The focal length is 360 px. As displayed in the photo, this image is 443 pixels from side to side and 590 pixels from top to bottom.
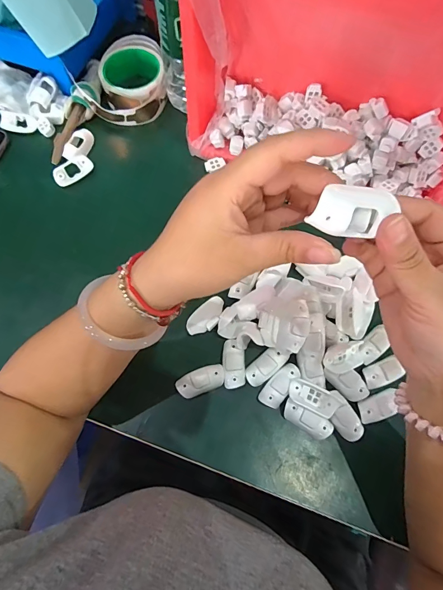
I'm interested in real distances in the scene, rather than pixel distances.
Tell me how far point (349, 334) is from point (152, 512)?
10.35 inches

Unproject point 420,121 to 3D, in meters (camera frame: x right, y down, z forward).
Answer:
(0.228, -0.199, 0.409)

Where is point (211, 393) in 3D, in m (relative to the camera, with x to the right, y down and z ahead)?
(-0.011, 0.109, 0.395)

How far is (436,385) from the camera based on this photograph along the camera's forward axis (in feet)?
0.715

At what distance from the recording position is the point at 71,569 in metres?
0.210

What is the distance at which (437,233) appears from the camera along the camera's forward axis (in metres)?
0.206

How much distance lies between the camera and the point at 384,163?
17.04 inches

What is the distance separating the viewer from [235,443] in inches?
15.26

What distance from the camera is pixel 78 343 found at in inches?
10.64

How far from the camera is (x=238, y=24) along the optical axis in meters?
0.399

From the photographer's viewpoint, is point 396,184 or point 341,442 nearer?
point 341,442

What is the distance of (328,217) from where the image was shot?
0.193 metres

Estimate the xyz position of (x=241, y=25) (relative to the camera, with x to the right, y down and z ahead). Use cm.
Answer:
(2.3, -30.2, 39.9)

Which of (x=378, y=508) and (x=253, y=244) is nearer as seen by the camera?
(x=253, y=244)

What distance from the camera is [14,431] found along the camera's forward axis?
26.7 cm

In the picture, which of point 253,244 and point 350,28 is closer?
point 253,244

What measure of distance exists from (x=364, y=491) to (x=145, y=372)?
10.19 inches

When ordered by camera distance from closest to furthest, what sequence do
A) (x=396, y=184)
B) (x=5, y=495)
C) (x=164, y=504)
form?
(x=5, y=495) → (x=164, y=504) → (x=396, y=184)

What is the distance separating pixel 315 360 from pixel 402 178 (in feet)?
0.866

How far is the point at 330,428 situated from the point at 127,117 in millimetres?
478

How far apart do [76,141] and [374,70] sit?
1.277 ft

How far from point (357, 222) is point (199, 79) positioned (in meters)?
0.317

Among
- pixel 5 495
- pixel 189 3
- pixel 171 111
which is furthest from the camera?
pixel 171 111
